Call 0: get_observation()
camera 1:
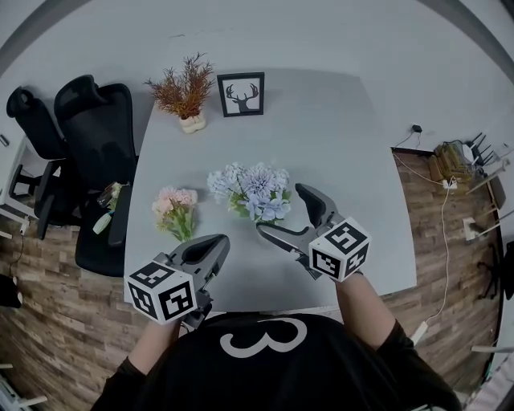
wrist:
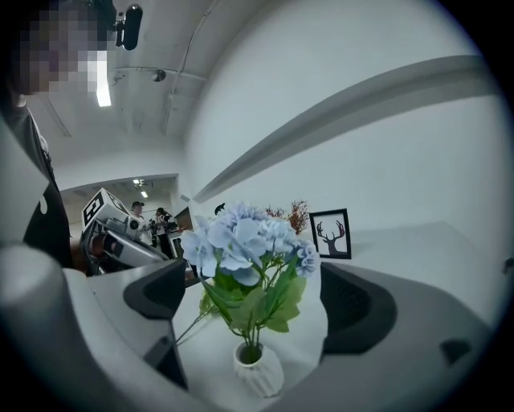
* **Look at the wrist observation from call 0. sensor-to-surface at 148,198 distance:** 3658 millimetres
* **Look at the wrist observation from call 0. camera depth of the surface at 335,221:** 410 millimetres
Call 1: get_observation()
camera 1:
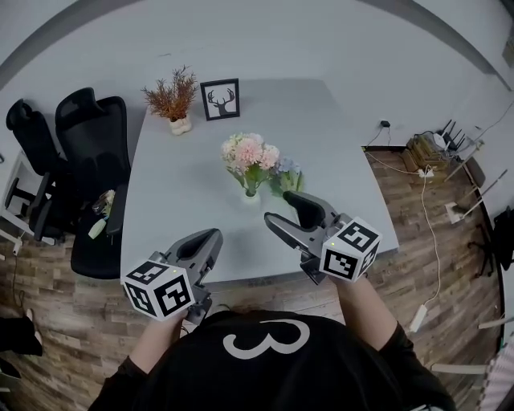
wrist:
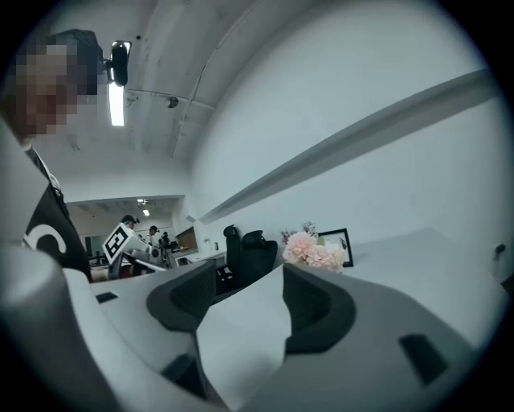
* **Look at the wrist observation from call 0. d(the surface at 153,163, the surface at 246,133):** 2368 millimetres
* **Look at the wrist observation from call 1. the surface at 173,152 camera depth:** 2466 millimetres
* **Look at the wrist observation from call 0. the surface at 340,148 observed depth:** 573 millimetres
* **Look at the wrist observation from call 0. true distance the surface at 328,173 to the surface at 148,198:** 5206 millimetres
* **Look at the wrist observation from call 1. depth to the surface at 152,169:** 2233 millimetres
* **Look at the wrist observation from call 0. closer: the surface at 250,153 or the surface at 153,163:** The surface at 250,153
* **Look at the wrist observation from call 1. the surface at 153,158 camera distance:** 2301 millimetres
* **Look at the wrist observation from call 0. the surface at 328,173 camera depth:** 654 millimetres
